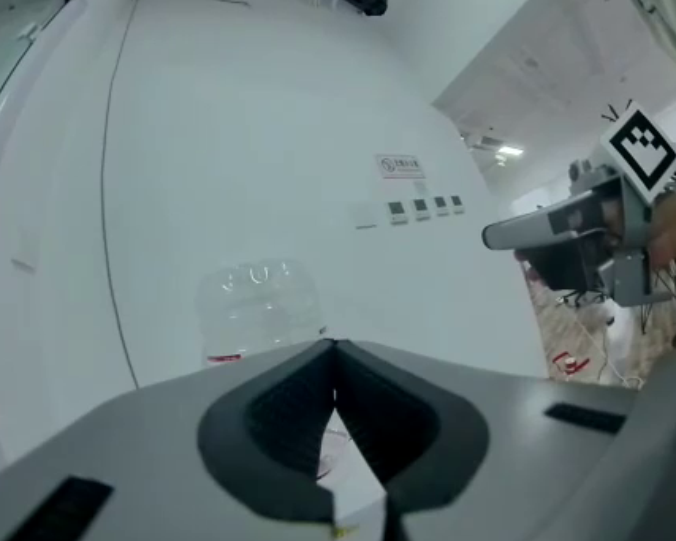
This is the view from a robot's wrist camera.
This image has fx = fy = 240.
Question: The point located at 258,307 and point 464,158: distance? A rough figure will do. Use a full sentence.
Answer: The Euclidean distance from the point located at 258,307 to point 464,158 measures 52 inches.

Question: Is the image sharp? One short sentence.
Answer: No, the image is somewhat soft and blurry.

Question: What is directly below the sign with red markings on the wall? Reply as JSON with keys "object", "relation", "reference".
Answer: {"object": "row of small wall panels", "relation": "below", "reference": "sign with red markings"}

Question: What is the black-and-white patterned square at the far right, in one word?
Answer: Marker

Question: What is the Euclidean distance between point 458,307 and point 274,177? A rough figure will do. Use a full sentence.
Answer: Point 274,177 lies at a distance from point 458,307 of about 34 inches.

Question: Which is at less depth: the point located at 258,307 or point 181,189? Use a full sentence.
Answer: Comparing the point located at 258,307 with point 181,189, the nearer to the camera is the point located at 258,307.

